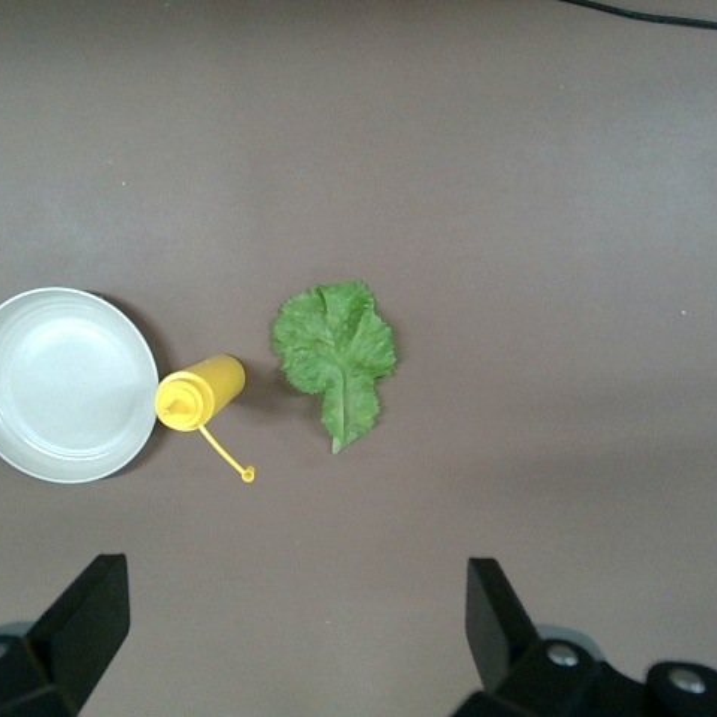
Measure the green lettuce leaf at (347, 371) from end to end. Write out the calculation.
Actual span ≈ 14.6 cm
Opposite edges: (306, 292), (374, 421)
Span in the image = √((374 - 306)² + (421 - 292)²) = 146 px
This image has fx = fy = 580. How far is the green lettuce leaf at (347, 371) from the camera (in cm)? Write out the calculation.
Depth = focal length · actual span / span in the image = 580 · 14.6 / 146 = 58.0 cm
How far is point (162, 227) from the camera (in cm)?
57.5
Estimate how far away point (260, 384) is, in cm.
59.4
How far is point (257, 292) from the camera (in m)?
0.58
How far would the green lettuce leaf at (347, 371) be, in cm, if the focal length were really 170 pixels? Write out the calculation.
Depth = focal length · actual span / span in the image = 170 · 14.6 / 146 = 17.0 cm
